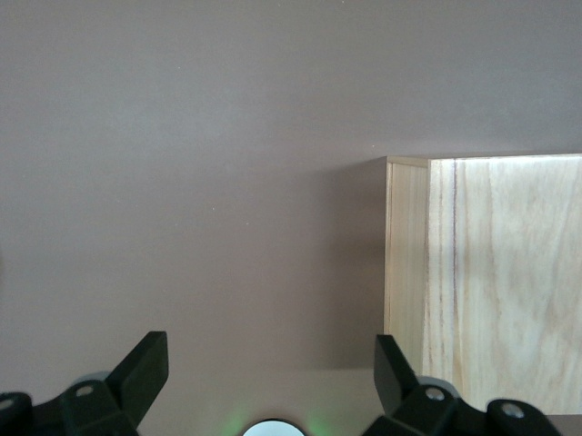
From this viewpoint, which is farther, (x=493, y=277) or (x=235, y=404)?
(x=235, y=404)

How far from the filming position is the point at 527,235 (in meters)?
0.42

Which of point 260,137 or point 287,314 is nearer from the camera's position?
point 260,137

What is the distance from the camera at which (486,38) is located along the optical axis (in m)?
0.57

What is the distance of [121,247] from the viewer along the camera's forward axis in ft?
2.12

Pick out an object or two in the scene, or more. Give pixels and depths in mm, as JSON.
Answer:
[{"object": "box", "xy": [491, 272], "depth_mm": 429}]

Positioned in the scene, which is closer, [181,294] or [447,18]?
[447,18]

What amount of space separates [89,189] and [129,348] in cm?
31.5

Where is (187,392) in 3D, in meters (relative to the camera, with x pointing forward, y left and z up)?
(0.703, 0.213, -0.344)

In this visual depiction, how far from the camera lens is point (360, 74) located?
0.59m

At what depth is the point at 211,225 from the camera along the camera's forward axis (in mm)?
638

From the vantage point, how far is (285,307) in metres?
0.67

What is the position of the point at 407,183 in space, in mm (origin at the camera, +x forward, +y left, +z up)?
(501, -162, 55)

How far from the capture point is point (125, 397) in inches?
4.53

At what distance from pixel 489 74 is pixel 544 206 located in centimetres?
28.8

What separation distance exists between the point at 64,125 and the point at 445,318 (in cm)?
67.7

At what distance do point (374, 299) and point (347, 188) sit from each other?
21.5cm

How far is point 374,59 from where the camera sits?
0.58 metres
